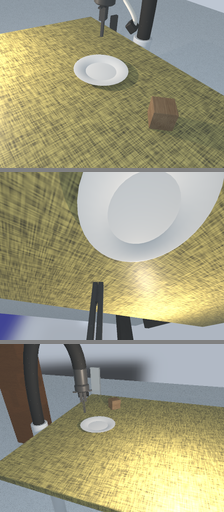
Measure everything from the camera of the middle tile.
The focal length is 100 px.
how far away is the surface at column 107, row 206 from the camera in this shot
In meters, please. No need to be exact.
Around 0.15 meters.
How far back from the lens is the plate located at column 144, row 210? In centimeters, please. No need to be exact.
Around 15 centimeters.
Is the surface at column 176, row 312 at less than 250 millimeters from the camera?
No
